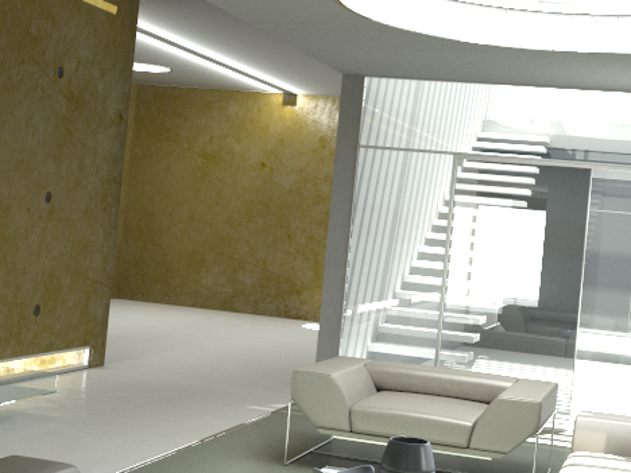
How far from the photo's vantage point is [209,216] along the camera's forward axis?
17928 mm

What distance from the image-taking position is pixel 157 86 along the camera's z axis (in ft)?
59.7

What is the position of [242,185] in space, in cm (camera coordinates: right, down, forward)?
(-109, -76, 1778)

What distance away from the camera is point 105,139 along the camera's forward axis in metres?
10.4

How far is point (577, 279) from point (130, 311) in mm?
8399

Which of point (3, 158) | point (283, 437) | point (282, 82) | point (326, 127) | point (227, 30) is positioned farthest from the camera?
point (326, 127)

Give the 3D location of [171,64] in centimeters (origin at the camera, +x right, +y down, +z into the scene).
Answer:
(-185, -222, 1540)

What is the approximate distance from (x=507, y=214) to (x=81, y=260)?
3.59 meters

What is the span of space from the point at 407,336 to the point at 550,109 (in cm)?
216

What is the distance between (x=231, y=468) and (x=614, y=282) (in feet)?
12.3

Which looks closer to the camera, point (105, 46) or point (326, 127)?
point (105, 46)

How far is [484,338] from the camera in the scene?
31.2 feet

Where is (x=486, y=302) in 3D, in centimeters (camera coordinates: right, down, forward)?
(136, 53, 951)

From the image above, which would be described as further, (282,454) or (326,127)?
(326,127)

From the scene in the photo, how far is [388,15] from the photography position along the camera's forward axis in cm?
720

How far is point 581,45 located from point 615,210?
2085 millimetres

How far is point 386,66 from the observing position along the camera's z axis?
9202 mm

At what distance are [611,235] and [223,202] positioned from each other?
370 inches

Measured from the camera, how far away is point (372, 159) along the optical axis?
9.84 metres

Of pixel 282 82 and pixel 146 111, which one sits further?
pixel 146 111

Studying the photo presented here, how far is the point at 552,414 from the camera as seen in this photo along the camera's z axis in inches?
293

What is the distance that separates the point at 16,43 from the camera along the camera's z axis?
889cm

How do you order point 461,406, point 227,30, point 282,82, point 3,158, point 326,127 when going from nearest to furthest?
point 461,406 → point 3,158 → point 227,30 → point 282,82 → point 326,127
